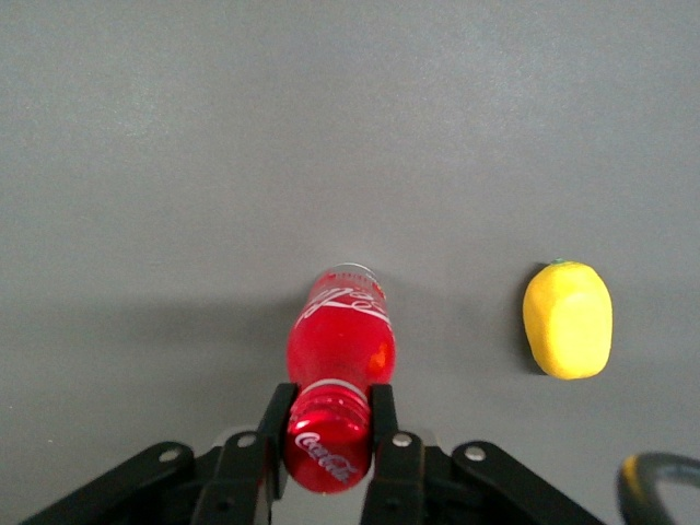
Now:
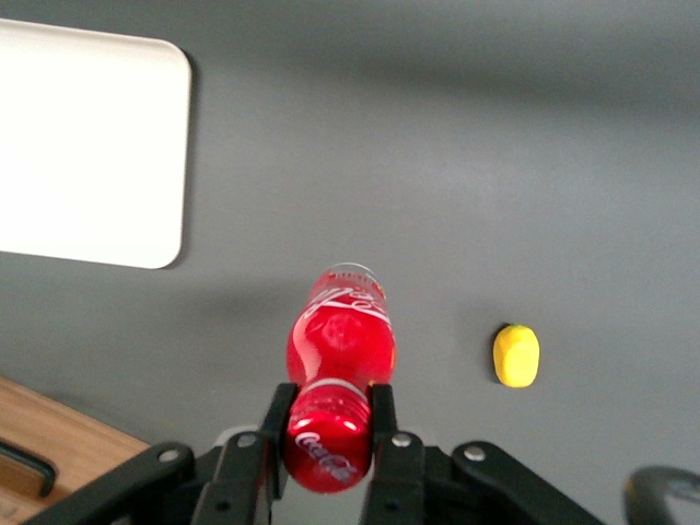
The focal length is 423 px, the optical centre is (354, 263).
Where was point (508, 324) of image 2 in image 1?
[546, 264]
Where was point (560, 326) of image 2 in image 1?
[642, 258]
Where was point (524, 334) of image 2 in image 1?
[580, 276]
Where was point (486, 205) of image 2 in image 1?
[477, 44]
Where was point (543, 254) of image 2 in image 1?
[595, 126]
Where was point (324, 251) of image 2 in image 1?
[192, 167]
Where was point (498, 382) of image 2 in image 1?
[539, 372]
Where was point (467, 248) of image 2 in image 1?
[453, 131]
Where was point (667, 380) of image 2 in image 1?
out of view
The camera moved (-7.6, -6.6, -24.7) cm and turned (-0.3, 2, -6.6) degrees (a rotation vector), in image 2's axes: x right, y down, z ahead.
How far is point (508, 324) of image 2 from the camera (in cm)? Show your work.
Match in image 1: (546, 264)
Lens distortion: small
Without the rotation = (546, 264) rotated by (0.3, -2, 6.6) degrees = (527, 283)
Parallax in y = 283 - 324 = -41 px
Pixels from centre = 283 - 263 = 20 px
Depth = (focal length × move down - pixels from centre × move ahead) / parallax = (423 × (-6.6) - 20 × (-24.7)) / (-41) = (-2791.8 - (-494)) / (-41) = -2297.8 / (-41) = 56.0 cm
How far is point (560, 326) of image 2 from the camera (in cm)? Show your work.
Match in image 1: (642, 258)
Lens distortion: small
Without the rotation = (642, 258) rotated by (0.3, -2, 6.6) degrees = (620, 287)
Parallax in x = 620 - 560 = 60 px
Pixels from centre = 620 - 354 = 266 px
Depth = (focal length × move right - pixels from centre × move ahead) / parallax = (423 × (-7.6) - 266 × (-24.7)) / 60 = (-3214.8 - (-6570.2)) / 60 = 3355.4 / 60 = 55.9 cm
